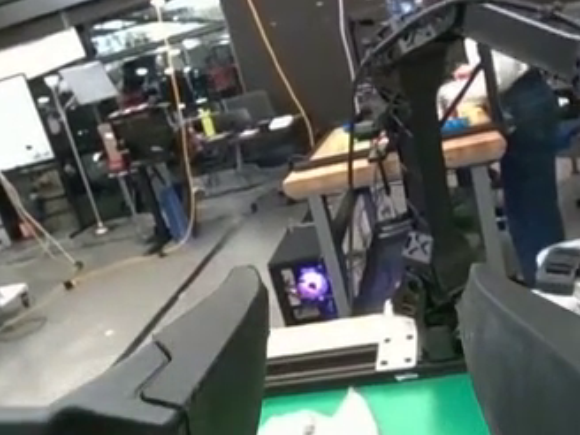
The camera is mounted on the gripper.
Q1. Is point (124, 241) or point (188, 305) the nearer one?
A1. point (188, 305)

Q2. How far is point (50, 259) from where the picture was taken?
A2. 5.60 meters

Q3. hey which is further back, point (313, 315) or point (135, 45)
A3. point (135, 45)

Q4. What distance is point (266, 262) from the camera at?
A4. 4.06 meters

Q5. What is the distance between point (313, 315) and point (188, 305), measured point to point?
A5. 1.51 meters

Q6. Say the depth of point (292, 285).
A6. 2.40 meters

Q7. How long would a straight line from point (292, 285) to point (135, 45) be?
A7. 3.63 meters

